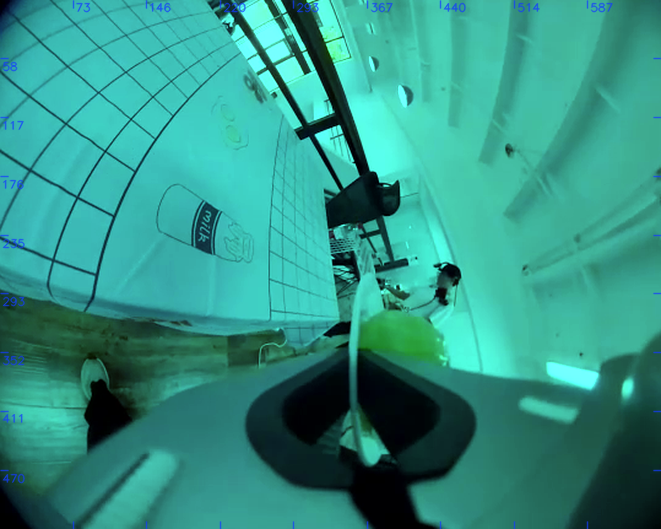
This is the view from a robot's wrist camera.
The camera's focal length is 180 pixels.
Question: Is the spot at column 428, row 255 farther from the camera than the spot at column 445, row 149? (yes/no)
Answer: Yes

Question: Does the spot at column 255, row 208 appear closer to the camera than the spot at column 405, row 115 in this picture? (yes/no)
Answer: Yes

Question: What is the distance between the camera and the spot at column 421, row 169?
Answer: Roughly 341 cm

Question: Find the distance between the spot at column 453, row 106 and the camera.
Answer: Roughly 265 cm

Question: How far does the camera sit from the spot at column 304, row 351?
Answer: Roughly 166 cm

